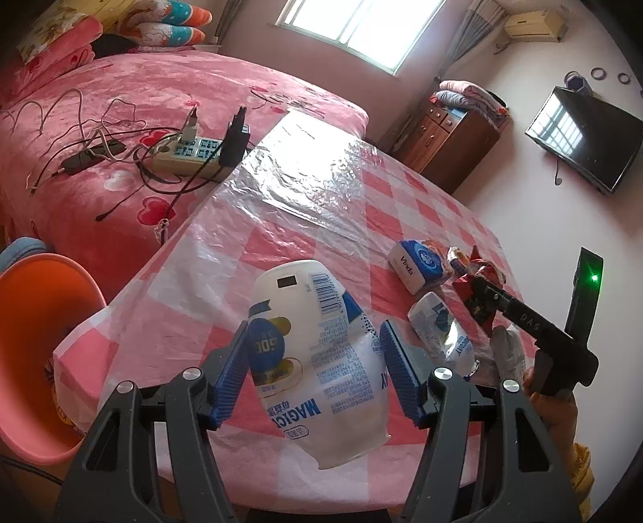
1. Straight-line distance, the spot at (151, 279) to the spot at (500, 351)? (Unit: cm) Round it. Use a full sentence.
In the real scene, the spot at (151, 279) and the spot at (500, 351) are separated by 35 centimetres, point to point.
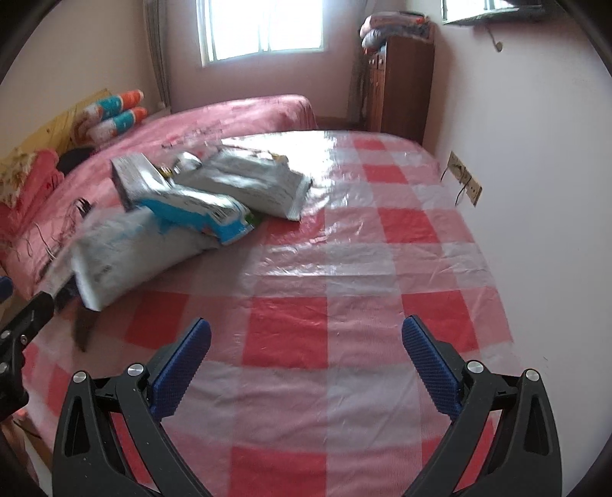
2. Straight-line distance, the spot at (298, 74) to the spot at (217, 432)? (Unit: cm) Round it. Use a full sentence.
In the real scene, the spot at (298, 74) and the spot at (217, 432) are separated by 272 centimetres, point to point.
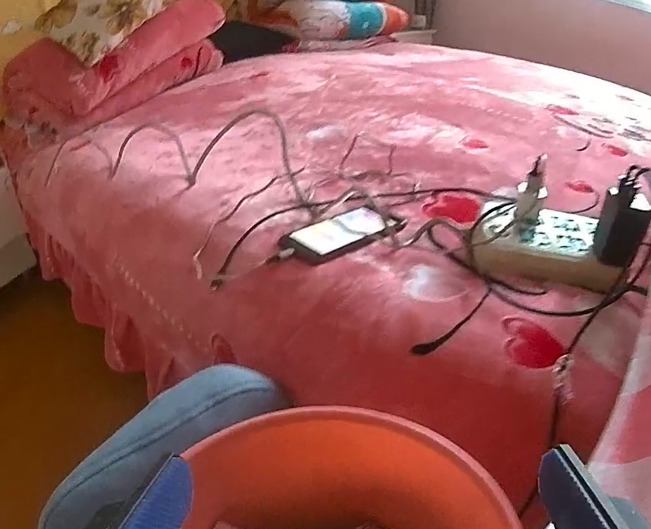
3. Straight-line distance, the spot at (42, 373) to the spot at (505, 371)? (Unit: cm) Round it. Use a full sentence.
In the real scene, the spot at (42, 373) and the spot at (505, 371) are separated by 114 centimetres, point to point.
